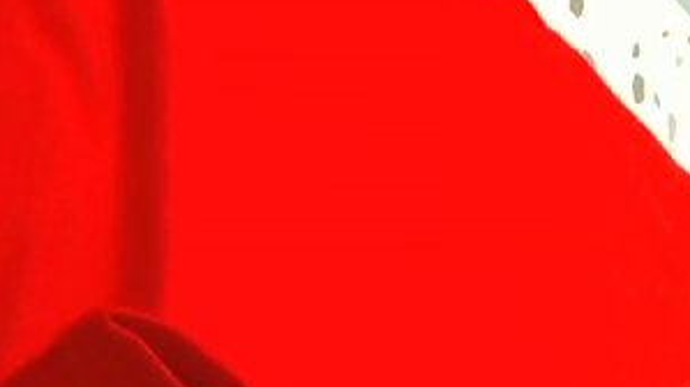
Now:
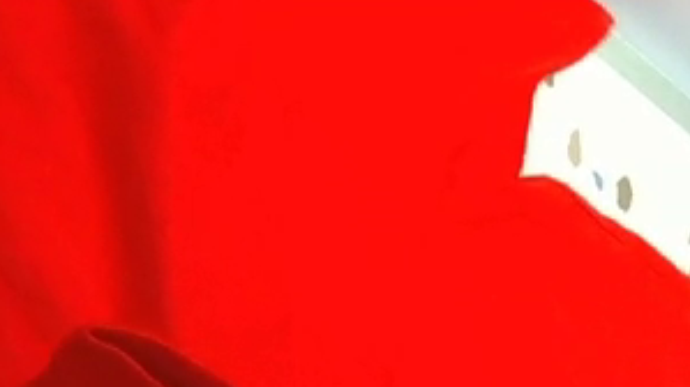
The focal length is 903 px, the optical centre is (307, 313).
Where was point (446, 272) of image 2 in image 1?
[420, 44]
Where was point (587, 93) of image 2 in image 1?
out of view
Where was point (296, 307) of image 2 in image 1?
[288, 53]
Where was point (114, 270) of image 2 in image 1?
out of view
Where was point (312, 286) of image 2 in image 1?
[302, 36]
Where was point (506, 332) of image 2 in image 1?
[473, 109]
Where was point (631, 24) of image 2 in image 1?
out of view
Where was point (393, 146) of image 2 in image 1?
out of view
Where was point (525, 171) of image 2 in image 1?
out of view
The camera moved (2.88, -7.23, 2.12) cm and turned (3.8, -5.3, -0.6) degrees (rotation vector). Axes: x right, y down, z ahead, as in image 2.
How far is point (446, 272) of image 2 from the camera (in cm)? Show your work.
Match in image 1: (420, 44)
Lens distortion: small
Without the rotation = (420, 44) rotated by (-3.8, 5.3, 0.6) degrees = (506, 106)
Shift in y = 106 - 272 = -166 px
Pixels from centre = 106 - 313 = -207 px
Depth = (focal length · move down - pixels from centre · move ahead) / shift = (903 · (-7.23) - (-207) · 2.12) / (-166) = (-6528.69 - (-438.84)) / (-166) = -6089.85 / (-166) = 36.7 cm
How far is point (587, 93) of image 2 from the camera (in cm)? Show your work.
Match in image 1: out of view, so can't triangulate
Estimated depth ≈ 42.7 cm
